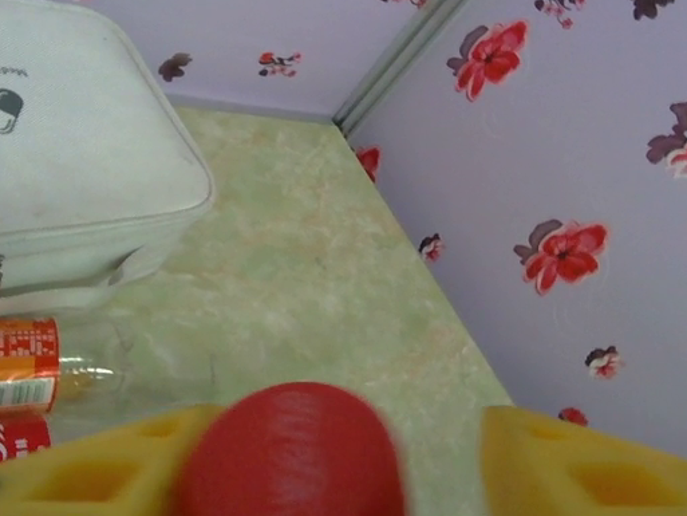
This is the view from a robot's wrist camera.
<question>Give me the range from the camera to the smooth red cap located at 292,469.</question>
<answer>73 mm</answer>
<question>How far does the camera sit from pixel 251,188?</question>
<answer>577 mm</answer>
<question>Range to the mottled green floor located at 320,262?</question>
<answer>577 mm</answer>
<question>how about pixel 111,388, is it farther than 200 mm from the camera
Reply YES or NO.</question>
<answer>YES</answer>
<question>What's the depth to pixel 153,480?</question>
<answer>69 mm</answer>
